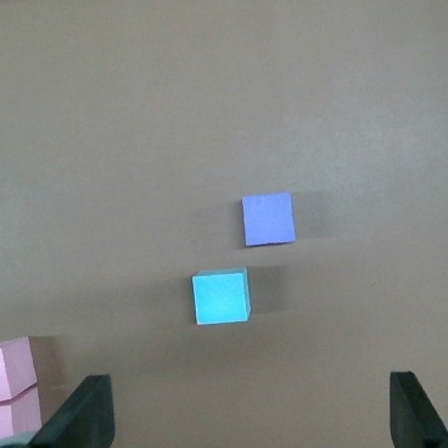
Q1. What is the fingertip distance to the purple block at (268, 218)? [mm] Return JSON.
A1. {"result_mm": 403}

